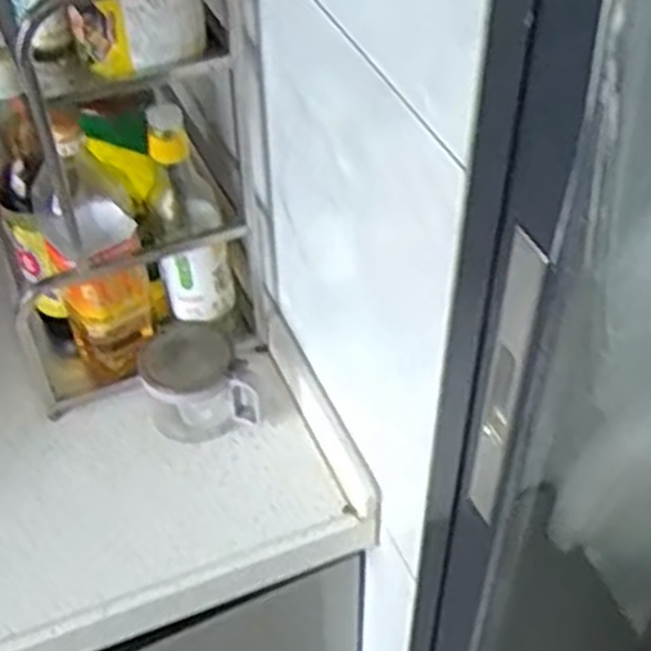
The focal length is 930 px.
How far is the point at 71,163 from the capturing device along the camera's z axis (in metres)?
0.755

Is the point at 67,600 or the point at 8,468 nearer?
the point at 67,600

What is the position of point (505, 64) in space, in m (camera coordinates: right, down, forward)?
(0.077, -0.110, 0.404)

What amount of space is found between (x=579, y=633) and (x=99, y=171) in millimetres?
797

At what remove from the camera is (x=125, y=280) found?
32.24 inches

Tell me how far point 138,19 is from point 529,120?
36.1cm

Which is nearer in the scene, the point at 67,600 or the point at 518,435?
the point at 518,435

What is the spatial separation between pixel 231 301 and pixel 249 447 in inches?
5.72

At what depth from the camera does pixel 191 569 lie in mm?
747

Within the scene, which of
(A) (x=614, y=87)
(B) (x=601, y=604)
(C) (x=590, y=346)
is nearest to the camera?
(A) (x=614, y=87)

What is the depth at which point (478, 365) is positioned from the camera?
51.3cm

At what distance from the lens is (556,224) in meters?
0.402

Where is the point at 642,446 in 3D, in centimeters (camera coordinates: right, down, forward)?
(13.6, 5.2, 39.5)

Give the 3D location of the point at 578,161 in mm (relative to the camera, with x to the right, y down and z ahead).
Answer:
(101, -65, 376)

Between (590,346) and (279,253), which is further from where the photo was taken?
(279,253)

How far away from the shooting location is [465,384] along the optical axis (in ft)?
1.751

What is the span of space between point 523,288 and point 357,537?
0.392 meters

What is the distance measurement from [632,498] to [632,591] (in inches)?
2.16

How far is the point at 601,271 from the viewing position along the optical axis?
388mm

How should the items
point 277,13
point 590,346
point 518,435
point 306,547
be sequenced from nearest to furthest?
point 590,346 → point 518,435 → point 277,13 → point 306,547

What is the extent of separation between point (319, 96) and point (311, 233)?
121mm

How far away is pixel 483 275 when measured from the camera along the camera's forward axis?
48.1cm

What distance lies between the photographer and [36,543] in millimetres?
772
